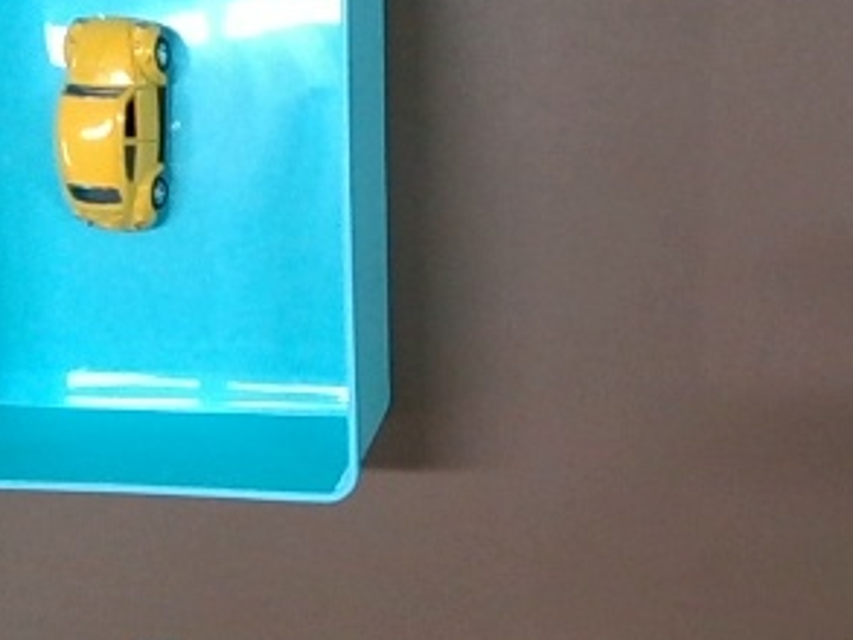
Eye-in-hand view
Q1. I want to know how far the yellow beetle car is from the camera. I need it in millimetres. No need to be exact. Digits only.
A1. 536

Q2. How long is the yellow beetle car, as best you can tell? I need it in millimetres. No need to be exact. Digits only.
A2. 102

